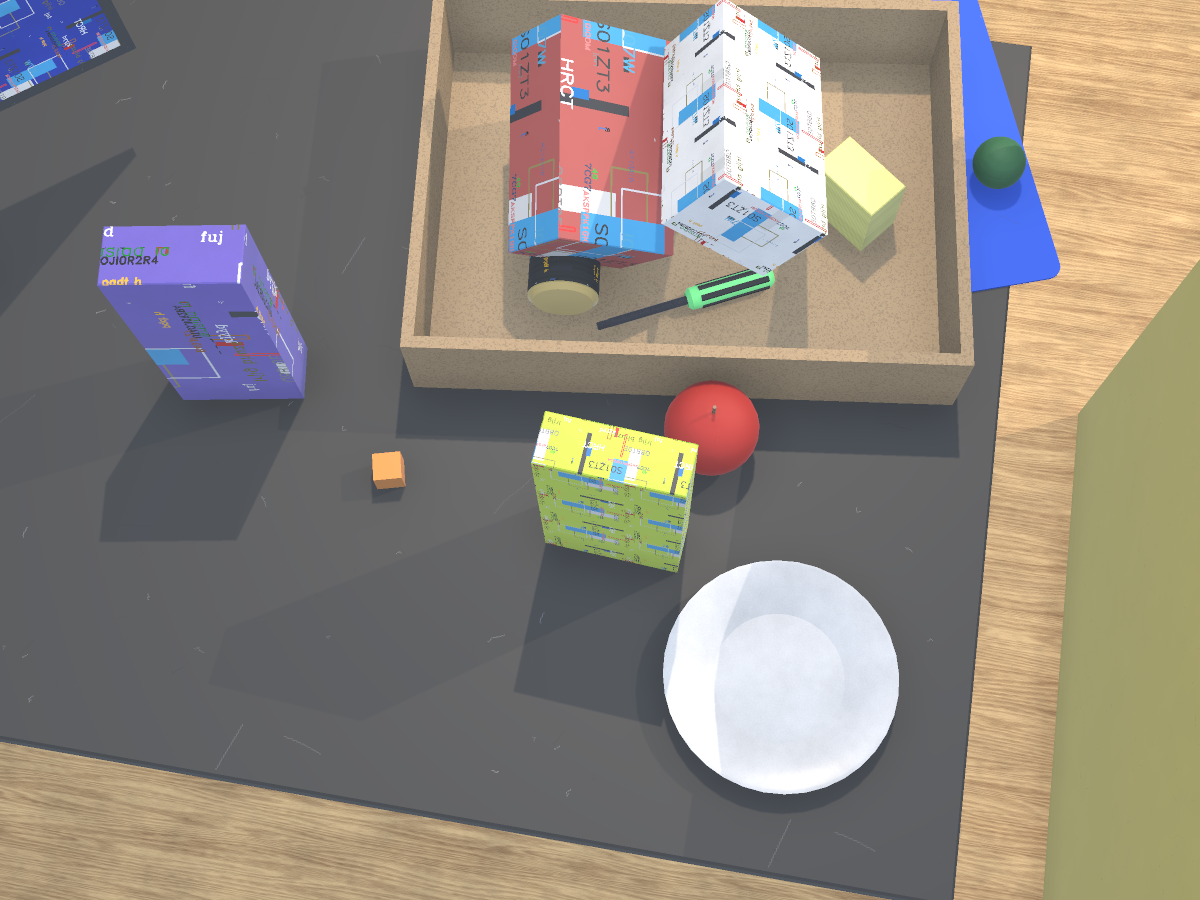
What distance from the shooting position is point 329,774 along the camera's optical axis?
1.036m

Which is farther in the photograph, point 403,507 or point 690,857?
point 403,507

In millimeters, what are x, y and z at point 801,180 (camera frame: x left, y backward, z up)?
(-138, -1032, 184)

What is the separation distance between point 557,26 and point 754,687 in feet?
1.573

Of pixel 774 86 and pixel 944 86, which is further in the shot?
pixel 944 86

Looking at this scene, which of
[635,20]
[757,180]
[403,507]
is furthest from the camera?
[635,20]

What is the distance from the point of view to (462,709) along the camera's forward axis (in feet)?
3.444

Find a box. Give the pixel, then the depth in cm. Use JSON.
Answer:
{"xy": [587, 144], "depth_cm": 105.7}

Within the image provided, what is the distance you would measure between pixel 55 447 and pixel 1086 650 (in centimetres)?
113.9

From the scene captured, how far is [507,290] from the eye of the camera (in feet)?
3.777

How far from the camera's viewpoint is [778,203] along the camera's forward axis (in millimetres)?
1006

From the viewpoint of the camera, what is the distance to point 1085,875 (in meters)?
1.570

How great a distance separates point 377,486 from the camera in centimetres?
109.9

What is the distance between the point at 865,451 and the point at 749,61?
29.2cm

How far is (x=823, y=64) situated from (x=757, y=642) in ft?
1.562

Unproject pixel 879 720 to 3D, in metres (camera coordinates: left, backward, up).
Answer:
(-0.190, -1.027, -0.184)

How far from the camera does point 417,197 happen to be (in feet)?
3.603

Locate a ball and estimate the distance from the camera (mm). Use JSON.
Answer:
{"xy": [999, 162], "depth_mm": 1143}

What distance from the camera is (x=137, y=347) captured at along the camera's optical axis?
1.146 m
